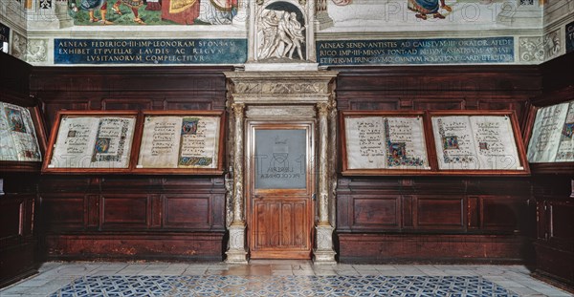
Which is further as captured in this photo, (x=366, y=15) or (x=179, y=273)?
(x=366, y=15)

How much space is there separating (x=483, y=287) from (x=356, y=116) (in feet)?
8.96

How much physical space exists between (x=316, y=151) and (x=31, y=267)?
3.99 meters

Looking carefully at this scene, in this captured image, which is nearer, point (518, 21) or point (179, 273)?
point (179, 273)

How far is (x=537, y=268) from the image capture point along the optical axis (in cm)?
482

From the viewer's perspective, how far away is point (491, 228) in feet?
17.7

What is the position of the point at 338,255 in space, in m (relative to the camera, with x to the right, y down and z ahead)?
(0.72, 1.51, 5.47)

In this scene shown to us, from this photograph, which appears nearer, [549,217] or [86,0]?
[549,217]

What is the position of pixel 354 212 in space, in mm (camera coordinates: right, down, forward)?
(959, 912, 5523)

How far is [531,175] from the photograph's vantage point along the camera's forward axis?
5344 millimetres

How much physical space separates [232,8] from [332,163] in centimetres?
280

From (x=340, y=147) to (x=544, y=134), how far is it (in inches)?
108

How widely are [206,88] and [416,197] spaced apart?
11.3 feet

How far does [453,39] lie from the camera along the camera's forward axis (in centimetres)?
580

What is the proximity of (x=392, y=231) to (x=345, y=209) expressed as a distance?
708mm

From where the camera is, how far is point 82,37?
584cm

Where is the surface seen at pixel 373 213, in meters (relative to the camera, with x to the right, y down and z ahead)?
(1.23, 0.92, 5.51)

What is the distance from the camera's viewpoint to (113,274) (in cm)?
475

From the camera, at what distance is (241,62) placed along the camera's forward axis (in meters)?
5.84

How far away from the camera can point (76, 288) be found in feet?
13.7

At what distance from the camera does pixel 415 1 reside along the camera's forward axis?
19.2ft
